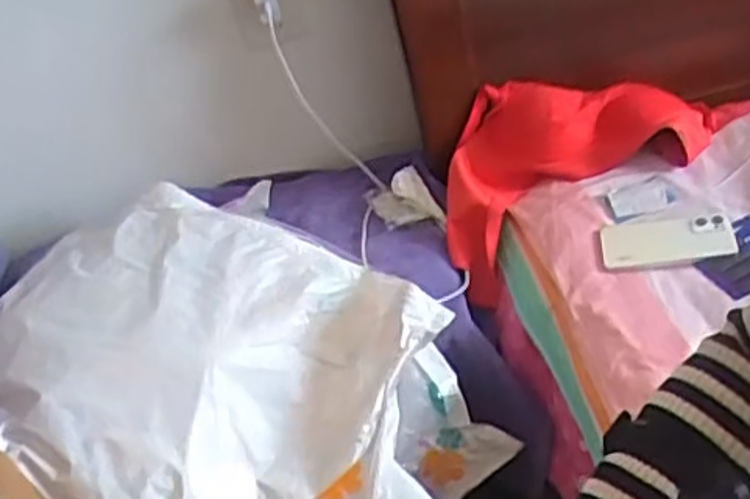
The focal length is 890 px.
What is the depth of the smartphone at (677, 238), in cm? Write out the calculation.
Edges: (600, 249), (735, 236)
Real size across the line of sight ≈ 16.3 cm
Apparent size = √((735 − 600)² + (249 − 236)²) = 136 px
Distance = focal length × real size / apparent size = 890 × 16.3 / 136 = 106.7 cm
